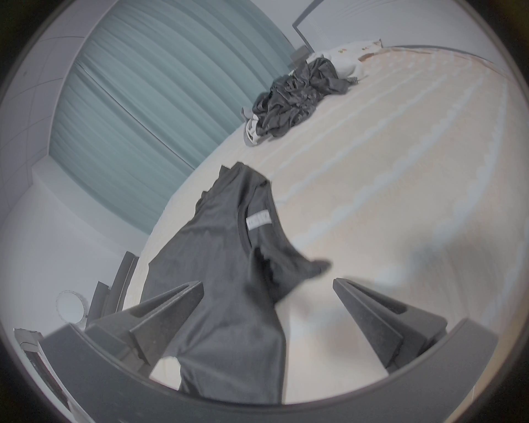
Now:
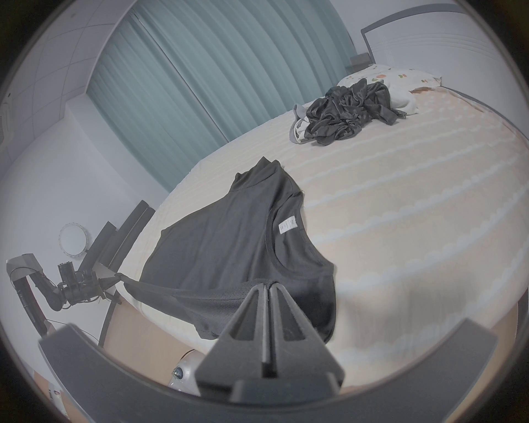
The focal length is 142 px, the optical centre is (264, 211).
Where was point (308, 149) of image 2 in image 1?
[265, 146]
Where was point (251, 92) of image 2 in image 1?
[204, 115]
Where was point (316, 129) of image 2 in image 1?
[267, 122]
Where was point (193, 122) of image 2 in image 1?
[155, 159]
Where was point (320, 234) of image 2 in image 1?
[301, 234]
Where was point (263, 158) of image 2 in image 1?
[222, 167]
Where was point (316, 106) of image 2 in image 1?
[260, 100]
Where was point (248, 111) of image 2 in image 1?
[206, 134]
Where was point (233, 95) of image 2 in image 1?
[188, 123]
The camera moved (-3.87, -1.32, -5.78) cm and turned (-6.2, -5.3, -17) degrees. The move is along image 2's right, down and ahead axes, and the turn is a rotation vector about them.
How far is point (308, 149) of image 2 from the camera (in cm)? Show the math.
Same point in image 1: (265, 146)
Lens distortion: too large to triangulate
Estimated depth ≈ 40.6 cm
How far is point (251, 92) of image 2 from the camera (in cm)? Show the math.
Same point in image 1: (204, 115)
Lens distortion: too large to triangulate
Estimated depth ≈ 120.9 cm
